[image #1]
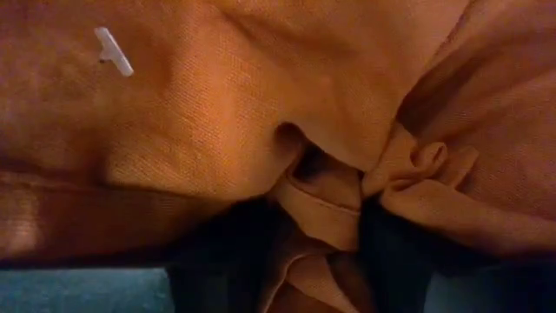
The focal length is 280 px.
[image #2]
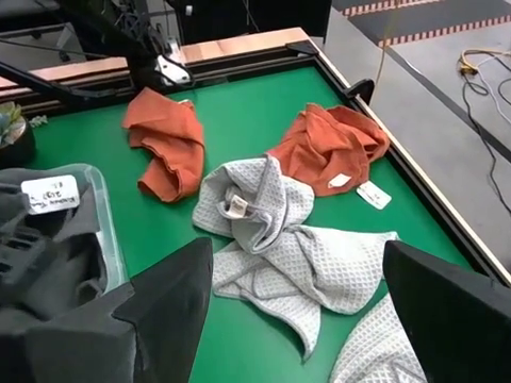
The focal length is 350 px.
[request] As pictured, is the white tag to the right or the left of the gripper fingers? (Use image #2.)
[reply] left
